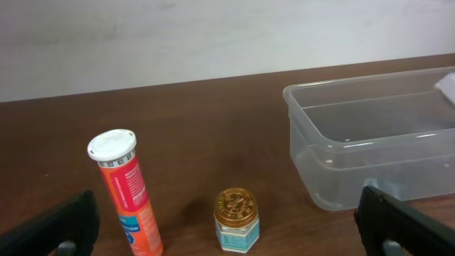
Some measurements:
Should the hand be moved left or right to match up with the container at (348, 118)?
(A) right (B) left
(A)
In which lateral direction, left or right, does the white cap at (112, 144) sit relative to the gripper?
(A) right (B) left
(B)
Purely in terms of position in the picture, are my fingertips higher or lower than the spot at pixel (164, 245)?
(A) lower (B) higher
(B)
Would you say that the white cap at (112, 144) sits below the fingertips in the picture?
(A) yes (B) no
(B)
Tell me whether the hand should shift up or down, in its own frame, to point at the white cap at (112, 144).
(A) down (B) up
(A)
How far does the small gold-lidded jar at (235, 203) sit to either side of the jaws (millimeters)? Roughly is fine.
right 6 mm
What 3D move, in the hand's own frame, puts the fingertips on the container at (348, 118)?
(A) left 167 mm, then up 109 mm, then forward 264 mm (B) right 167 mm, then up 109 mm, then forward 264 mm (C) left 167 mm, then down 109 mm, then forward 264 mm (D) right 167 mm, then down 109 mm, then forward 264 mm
(D)
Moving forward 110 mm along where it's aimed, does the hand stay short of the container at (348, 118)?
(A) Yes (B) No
(A)
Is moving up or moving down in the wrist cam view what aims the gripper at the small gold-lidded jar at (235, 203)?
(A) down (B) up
(A)
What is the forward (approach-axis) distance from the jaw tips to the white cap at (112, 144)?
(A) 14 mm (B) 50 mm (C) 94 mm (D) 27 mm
(C)
